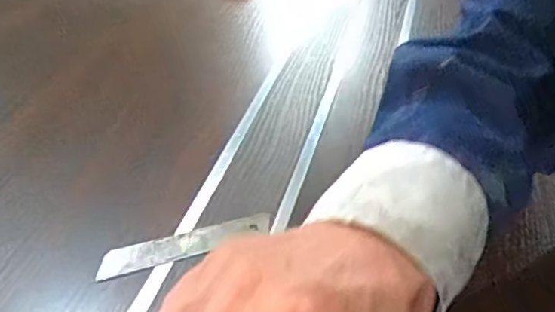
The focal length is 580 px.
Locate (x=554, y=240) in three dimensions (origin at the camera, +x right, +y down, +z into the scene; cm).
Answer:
(17.2, 5.3, 36.5)

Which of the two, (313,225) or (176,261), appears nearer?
(313,225)

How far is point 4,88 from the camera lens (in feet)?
3.501

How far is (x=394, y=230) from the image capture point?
0.239m

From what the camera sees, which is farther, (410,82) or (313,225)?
(410,82)

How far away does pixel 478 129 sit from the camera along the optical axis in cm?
28.7

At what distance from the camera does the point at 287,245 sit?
0.242 metres

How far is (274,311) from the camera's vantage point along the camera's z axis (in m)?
0.198

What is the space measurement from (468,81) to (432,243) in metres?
0.097

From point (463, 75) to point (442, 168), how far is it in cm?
6.3

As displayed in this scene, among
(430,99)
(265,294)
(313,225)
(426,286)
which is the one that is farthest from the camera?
(430,99)

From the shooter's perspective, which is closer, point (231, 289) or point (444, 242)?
point (231, 289)

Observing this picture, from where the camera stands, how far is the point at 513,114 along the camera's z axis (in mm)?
290

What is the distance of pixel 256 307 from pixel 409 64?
6.57 inches

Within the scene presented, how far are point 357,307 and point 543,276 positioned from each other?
17.3 centimetres

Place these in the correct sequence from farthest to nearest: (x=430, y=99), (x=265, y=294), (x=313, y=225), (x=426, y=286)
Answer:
(x=430, y=99) → (x=313, y=225) → (x=426, y=286) → (x=265, y=294)

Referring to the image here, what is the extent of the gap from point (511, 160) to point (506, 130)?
16 mm

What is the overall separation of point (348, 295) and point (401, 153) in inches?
3.58

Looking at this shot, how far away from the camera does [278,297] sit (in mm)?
203

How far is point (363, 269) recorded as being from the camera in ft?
0.726

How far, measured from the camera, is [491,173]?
0.277m

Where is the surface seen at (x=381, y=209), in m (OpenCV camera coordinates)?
(0.044, 0.023, 0.245)

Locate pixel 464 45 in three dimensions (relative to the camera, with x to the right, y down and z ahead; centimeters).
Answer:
(9.8, -5.8, 31.0)
